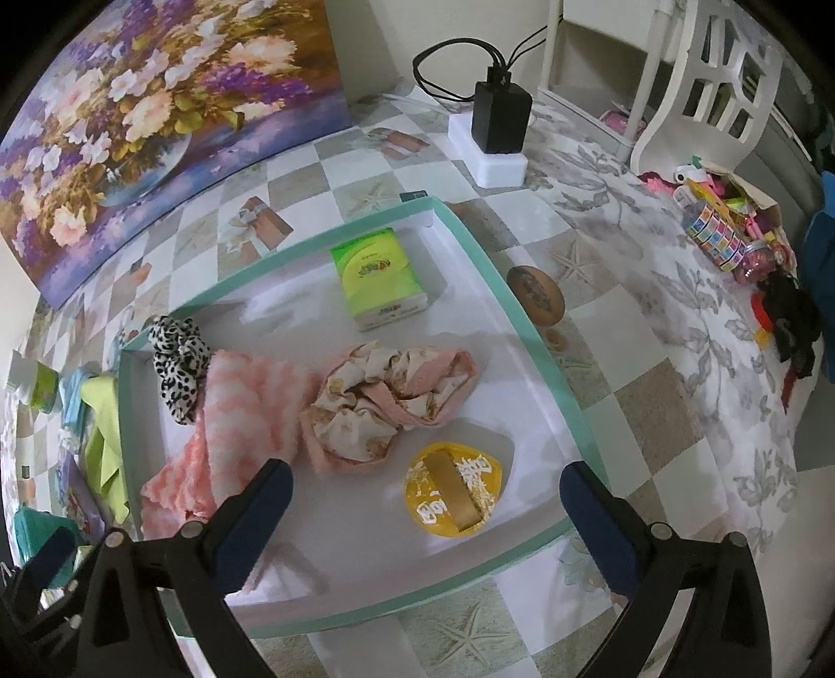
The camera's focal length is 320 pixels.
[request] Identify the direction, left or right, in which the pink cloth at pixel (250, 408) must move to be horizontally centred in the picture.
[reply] right
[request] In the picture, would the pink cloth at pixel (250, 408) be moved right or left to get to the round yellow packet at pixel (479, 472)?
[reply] right
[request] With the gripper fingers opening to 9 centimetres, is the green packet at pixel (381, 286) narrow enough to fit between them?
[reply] yes
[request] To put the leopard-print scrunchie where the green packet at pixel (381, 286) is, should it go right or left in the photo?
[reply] right
